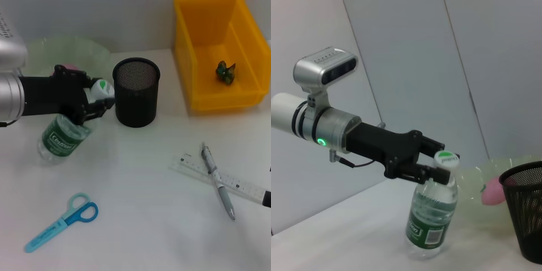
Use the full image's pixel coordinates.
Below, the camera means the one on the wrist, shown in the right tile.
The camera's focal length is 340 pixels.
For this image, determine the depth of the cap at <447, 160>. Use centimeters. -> approximately 44.1 centimetres
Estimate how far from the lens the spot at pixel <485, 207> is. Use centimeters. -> approximately 59.4 centimetres
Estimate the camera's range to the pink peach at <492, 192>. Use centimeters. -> approximately 56.7 centimetres
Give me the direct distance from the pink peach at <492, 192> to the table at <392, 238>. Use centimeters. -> approximately 20.1 centimetres
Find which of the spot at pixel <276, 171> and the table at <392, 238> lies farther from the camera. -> the spot at pixel <276, 171>
